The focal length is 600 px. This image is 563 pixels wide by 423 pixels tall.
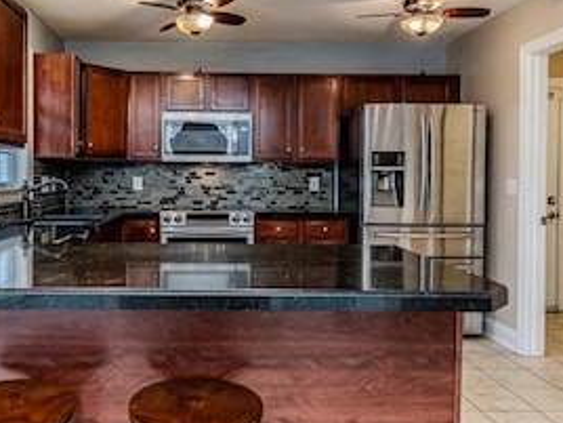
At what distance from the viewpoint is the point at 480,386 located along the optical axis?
363 centimetres

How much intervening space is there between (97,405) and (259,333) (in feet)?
1.65

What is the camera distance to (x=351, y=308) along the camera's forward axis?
1411 millimetres

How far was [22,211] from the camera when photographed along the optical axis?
12.4 ft

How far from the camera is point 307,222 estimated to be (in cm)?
492

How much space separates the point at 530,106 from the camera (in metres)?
4.10

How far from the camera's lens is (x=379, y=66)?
5339 mm

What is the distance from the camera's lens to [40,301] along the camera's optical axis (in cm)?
133

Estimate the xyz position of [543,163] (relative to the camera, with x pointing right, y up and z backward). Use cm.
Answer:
(164, 32, -408)

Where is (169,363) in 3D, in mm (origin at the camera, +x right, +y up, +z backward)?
(-326, -428, -1707)

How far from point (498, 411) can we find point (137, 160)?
319cm

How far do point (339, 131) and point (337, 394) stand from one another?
11.7ft

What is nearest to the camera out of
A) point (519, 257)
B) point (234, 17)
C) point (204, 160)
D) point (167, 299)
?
point (167, 299)

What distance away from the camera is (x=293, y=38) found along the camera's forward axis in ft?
16.5

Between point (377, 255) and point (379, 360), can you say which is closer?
point (379, 360)

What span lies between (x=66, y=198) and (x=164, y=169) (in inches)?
34.9

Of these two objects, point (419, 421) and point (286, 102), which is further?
point (286, 102)

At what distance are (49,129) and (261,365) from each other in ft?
9.61

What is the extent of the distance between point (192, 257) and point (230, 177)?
339cm

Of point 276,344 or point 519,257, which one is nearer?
point 276,344

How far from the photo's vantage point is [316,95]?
199 inches

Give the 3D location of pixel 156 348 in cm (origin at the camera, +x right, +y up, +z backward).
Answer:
(-36, -39, -170)

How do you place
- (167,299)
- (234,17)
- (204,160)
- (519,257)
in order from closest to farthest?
(167,299)
(234,17)
(519,257)
(204,160)
